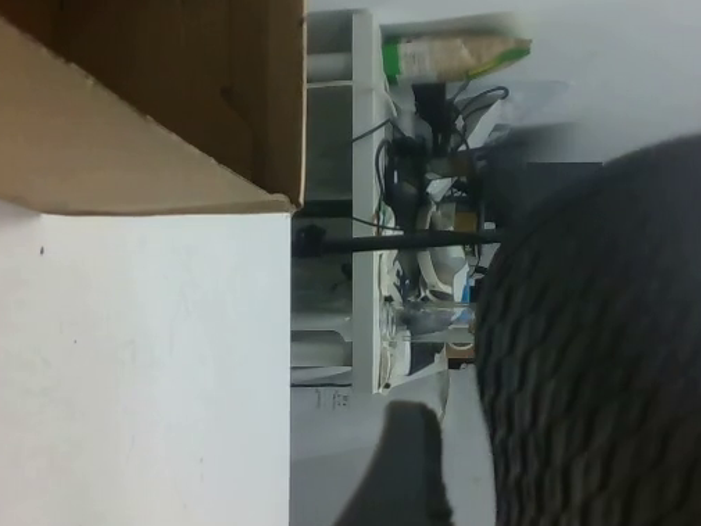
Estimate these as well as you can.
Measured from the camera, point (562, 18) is 127.8 cm away.
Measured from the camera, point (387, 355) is 128.6 cm away.
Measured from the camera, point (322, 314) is 208.9 cm away.
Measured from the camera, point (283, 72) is 36.1 cm away.
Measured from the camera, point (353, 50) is 128.3 cm away.
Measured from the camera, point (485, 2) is 122.6 cm away.
